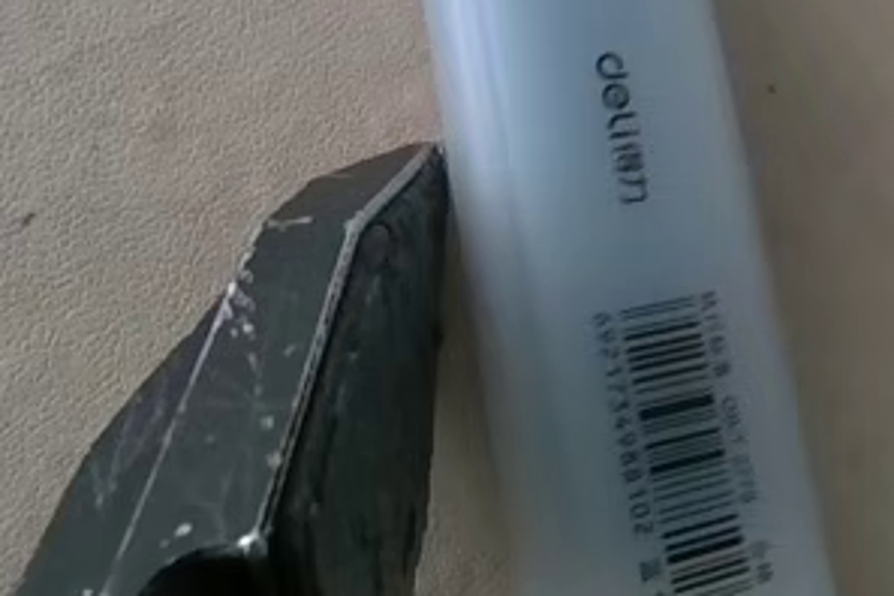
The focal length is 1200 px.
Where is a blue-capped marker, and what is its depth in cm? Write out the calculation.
Location: (573, 149)
Opposite edges: (448, 134), (730, 89)
Span in the image = √((730 − 448)² + (134 − 89)²) = 286 px
True span ≈ 2.4 cm
Distance from the camera = focal length × true span / span in the image = 1200 × 2.4 / 286 = 10.1 cm
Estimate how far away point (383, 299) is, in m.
0.081
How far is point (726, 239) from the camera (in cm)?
9.7
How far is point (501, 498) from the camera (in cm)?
9.4
